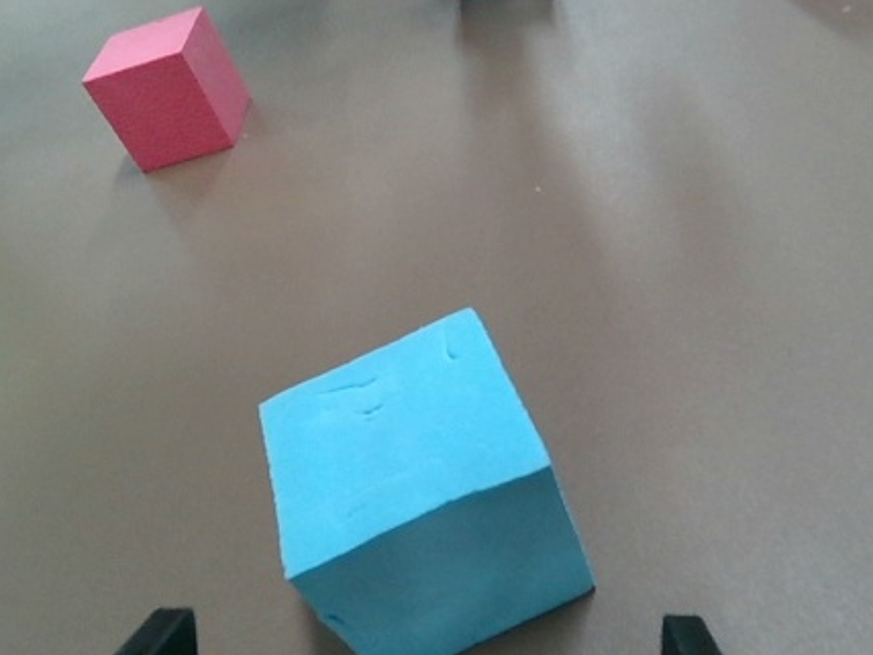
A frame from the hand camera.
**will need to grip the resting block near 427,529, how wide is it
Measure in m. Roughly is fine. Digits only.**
0.06

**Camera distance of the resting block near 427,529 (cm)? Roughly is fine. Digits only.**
18

